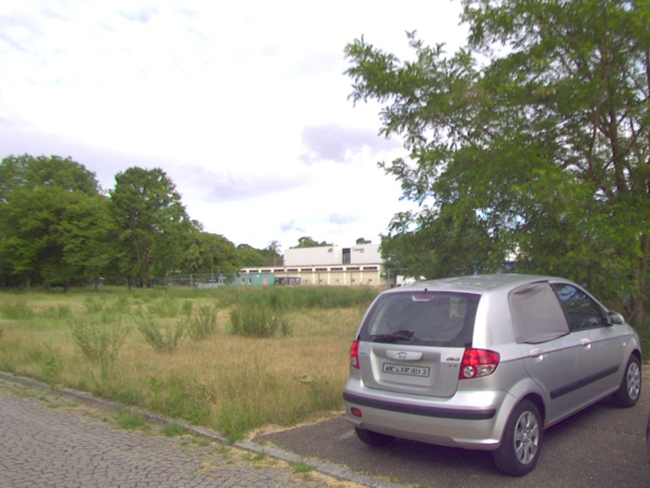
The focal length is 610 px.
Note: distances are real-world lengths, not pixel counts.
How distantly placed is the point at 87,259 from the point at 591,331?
6484cm

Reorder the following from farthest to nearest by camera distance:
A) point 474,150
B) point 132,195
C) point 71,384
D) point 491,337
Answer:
point 132,195, point 71,384, point 474,150, point 491,337

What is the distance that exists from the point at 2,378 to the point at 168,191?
51431 millimetres

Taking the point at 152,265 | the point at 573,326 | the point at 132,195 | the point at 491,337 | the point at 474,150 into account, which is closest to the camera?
the point at 491,337

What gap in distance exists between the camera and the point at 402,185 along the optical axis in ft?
41.1

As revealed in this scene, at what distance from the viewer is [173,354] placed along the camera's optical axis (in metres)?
12.7

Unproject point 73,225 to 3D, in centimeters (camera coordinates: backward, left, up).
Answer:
(-6546, 2462, 175)

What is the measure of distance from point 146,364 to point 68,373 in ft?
4.81

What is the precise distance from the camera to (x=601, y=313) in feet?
19.2

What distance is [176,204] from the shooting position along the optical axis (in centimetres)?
5962

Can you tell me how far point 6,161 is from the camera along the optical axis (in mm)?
87154

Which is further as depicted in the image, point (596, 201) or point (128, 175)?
point (128, 175)

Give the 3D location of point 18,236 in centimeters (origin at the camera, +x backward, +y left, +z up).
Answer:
(-6853, 3104, 58)

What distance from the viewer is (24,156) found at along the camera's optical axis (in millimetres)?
86591

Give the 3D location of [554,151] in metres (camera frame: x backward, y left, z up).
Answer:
(-9.95, -3.87, 1.51)

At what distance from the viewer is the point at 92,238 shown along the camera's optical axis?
6097 centimetres

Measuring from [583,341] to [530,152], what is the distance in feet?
13.8

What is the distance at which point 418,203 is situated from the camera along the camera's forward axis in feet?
39.2

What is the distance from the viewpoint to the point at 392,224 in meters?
10.1

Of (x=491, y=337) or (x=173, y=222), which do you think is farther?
(x=173, y=222)

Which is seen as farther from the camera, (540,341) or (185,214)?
(185,214)

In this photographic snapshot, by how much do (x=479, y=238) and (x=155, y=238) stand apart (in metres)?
48.8

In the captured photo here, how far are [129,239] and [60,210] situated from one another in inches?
488
